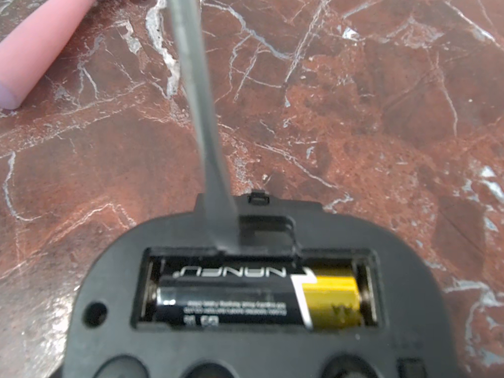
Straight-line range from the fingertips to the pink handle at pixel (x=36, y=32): 0.202 m.
